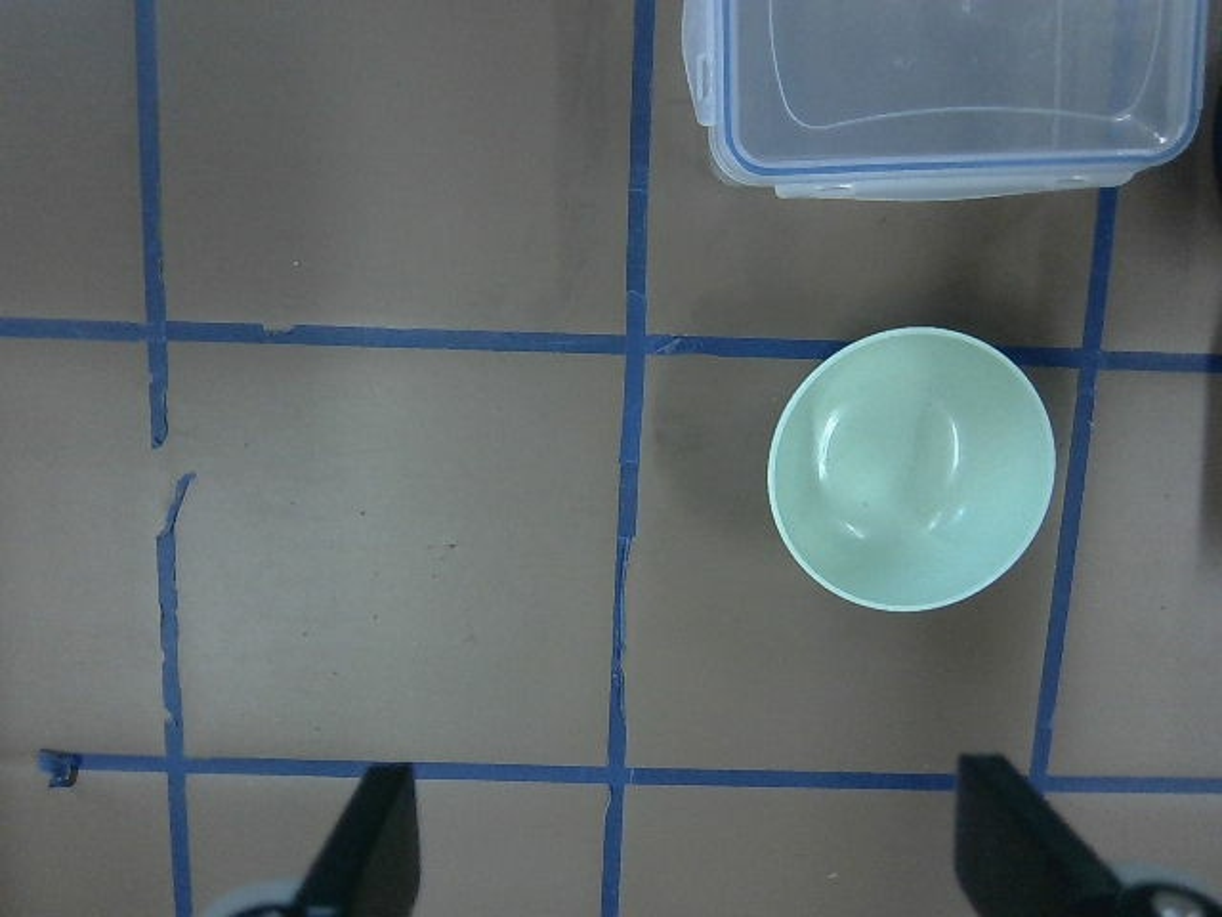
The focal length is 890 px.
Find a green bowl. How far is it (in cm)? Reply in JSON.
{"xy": [913, 457], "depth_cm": 46.7}
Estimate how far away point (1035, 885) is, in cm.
11.8
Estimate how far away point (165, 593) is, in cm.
47.6
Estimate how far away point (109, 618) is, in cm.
47.8
